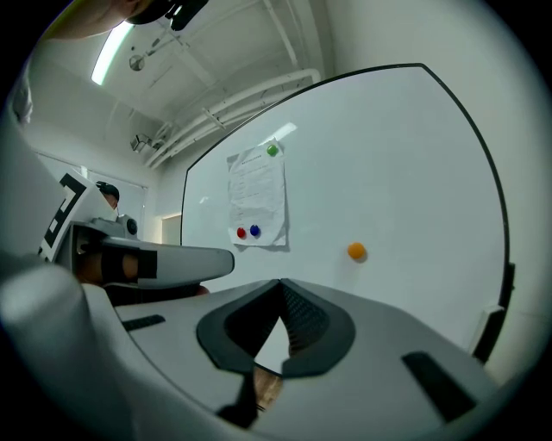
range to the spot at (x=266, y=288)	10 centimetres.
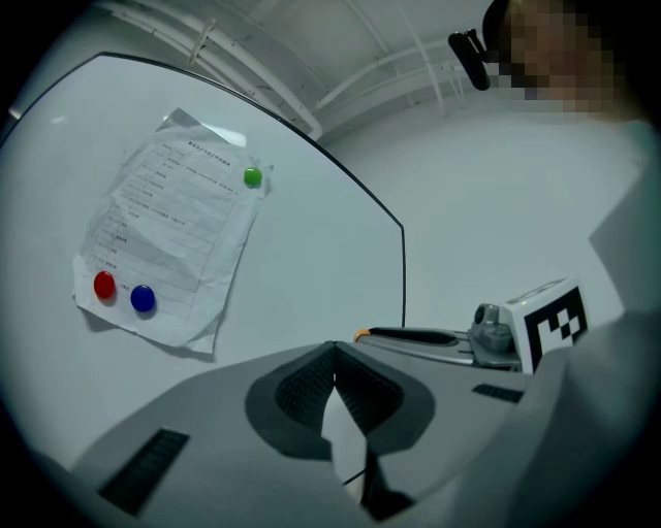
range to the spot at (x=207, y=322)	15 centimetres.
